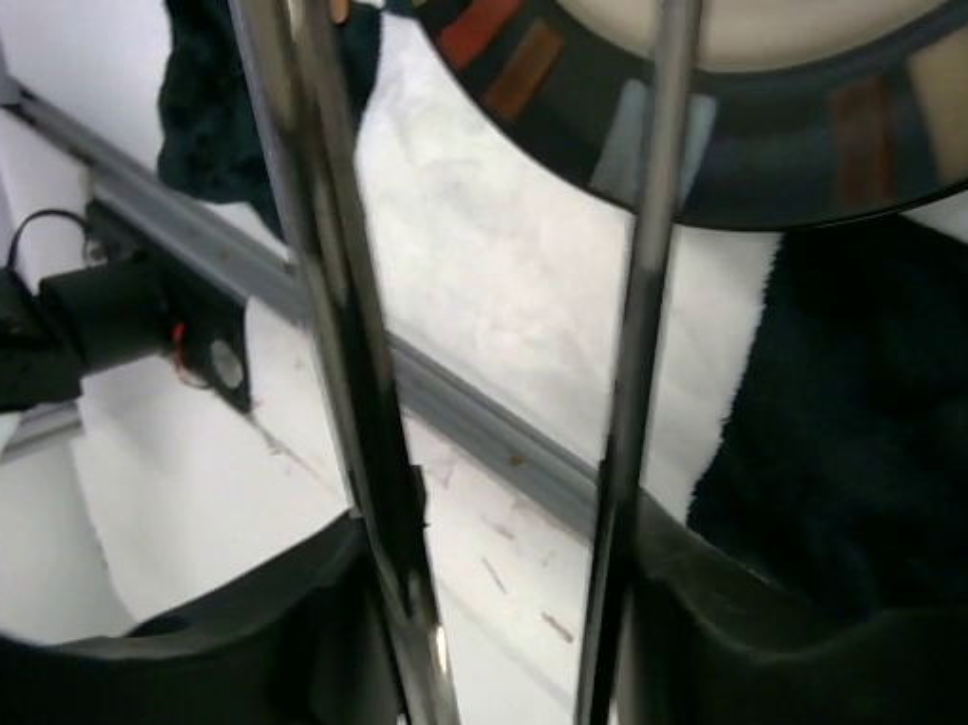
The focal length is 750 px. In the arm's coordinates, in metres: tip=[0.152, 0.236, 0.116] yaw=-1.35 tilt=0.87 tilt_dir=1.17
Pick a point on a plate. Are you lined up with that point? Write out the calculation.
Plate: pixel (889, 65)
Spot straight below the gripper: (720, 369)
Gap right in the image ≈ 0.037 m
Gap up in the image ≈ 0.076 m
Image right, in the arm's axes = (cos(yaw), sin(yaw)) = (cos(-1.35), sin(-1.35)) = (0.219, -0.976)
Image up, in the arm's axes = (-sin(yaw), cos(yaw)) = (0.976, 0.219)
Move = gap right × image right + gap up × image up = 0.037 × (0.219, -0.976) + 0.076 × (0.976, 0.219) = (0.082, -0.019) m
Goal = tip + move = (0.152, 0.236) + (0.082, -0.019) = (0.234, 0.217) m
Length of the move = √(0.082² + (-0.019)²) = 0.084 m
Lined up (within 0.02 m)? 0.084 ≥ 0.02, so no
